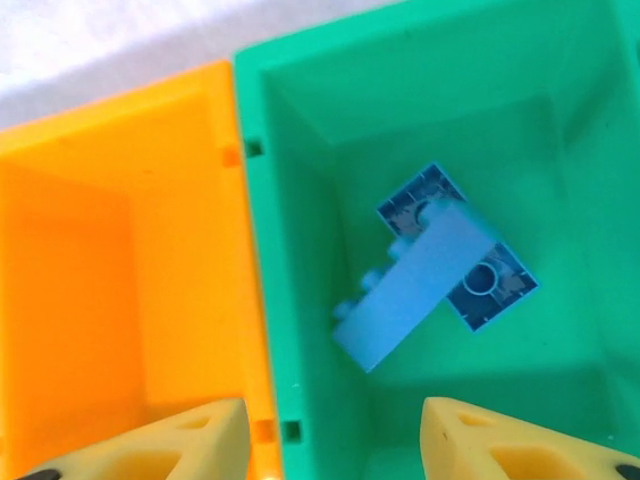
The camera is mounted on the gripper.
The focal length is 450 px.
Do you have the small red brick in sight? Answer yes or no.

no

Locate the green bin and estimate the distance from the camera (cm). If it isn't there, say 'none'.

(605, 137), 13.8 cm

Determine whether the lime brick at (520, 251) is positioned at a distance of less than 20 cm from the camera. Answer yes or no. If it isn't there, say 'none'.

none

What's the camera depth reading for pixel (202, 15) (cm)? Just the number.

25.3

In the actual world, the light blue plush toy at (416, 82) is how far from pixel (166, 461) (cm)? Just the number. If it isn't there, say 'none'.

none

